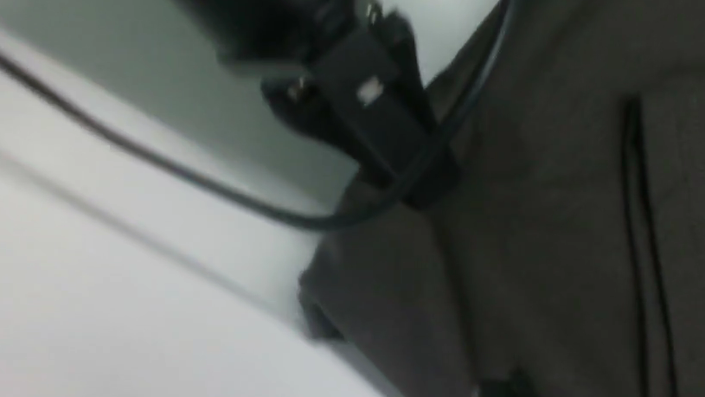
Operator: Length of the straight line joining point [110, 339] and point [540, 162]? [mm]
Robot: 196 millimetres
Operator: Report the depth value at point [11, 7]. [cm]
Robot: 37.0 centimetres
